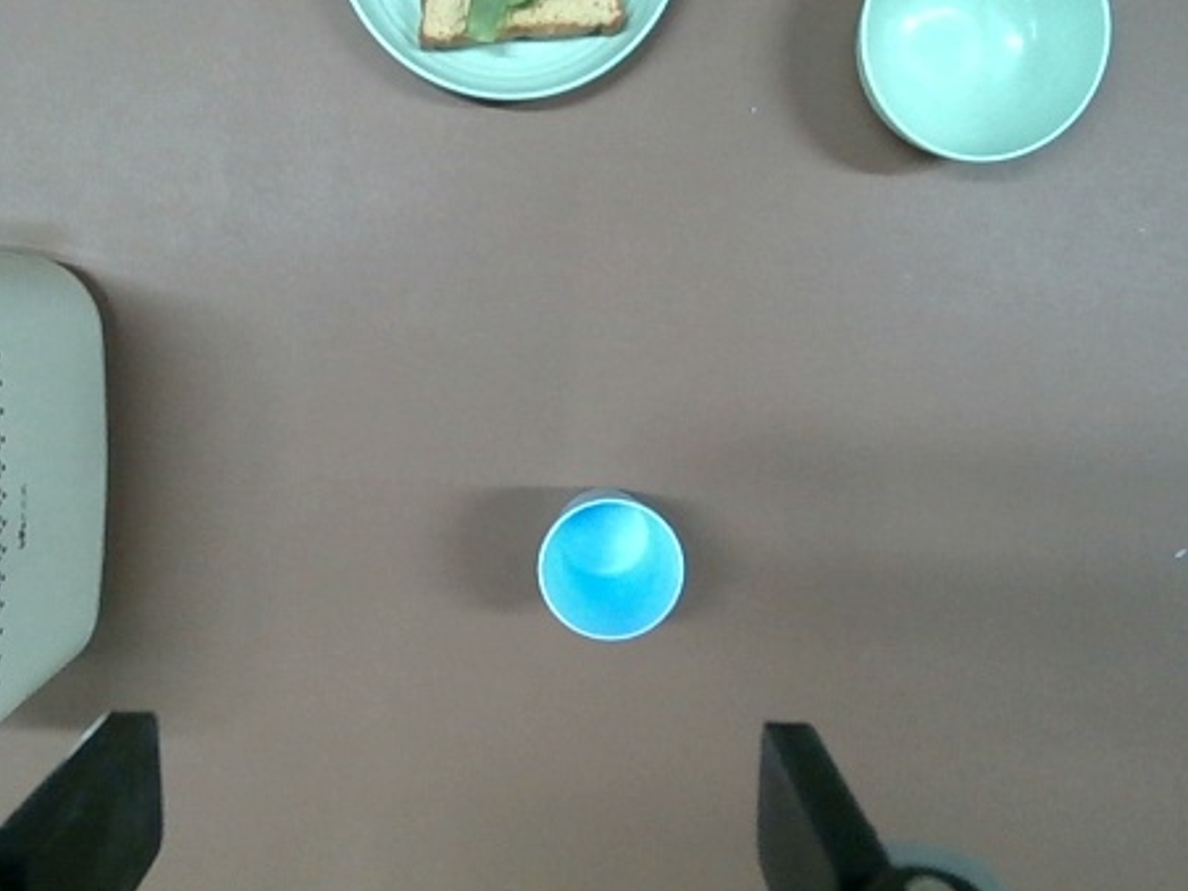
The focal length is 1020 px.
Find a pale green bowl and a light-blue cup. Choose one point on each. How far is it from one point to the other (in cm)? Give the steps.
Pale green bowl: pixel (981, 38), depth: about 58.0 cm
Light-blue cup: pixel (613, 566), depth: about 61.0 cm
Offset in the image plane: about 37.1 cm
Depth offset = 61.0 - 58.0 = 3.0 cm
Straight-line distance = sqrt(offset in the image plane^2 + depth offset^2) = sqrt(37.1^2 + 3.0^2) = 37.2 cm
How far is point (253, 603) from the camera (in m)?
0.627
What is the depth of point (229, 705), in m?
0.634
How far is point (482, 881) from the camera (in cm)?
64.8
